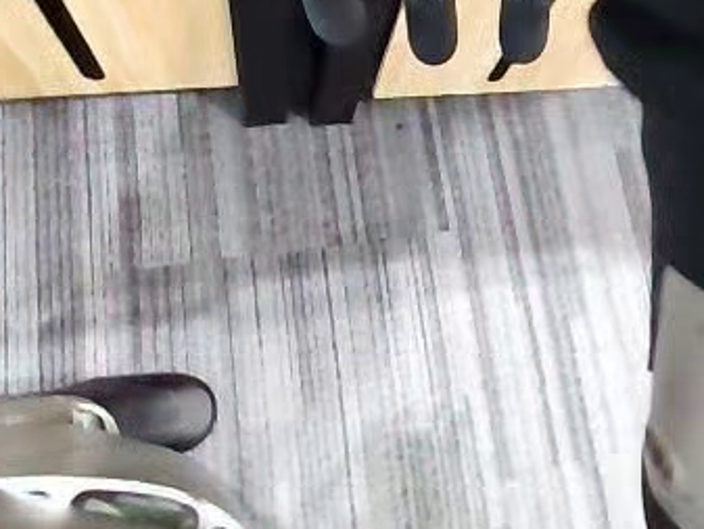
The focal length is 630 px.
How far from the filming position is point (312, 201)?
0.68m

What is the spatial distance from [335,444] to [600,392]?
28.3 cm

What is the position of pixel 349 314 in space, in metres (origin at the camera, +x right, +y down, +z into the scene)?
(0.001, 0.050, 0.672)

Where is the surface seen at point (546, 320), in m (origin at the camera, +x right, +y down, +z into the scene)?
(0.211, 0.063, 0.670)

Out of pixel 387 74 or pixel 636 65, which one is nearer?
pixel 636 65

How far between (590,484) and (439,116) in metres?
0.43

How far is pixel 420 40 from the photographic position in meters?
0.20

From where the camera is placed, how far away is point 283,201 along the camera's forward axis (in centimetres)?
68.3

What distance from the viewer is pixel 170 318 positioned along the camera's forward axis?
661 mm

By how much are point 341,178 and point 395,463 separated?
0.30 m

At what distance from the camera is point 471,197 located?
27.12 inches

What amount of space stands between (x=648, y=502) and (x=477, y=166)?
62.5 centimetres

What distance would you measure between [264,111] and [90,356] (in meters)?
0.28

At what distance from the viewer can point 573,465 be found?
65.5 centimetres

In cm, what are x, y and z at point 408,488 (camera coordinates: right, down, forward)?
(5.9, 22.0, 65.0)

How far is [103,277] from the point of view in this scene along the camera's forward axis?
2.182 feet

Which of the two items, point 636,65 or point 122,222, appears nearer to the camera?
point 636,65

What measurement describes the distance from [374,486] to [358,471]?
0.072 ft

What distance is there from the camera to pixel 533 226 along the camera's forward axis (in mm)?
685

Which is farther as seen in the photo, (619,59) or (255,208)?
(255,208)

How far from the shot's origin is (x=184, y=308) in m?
0.66
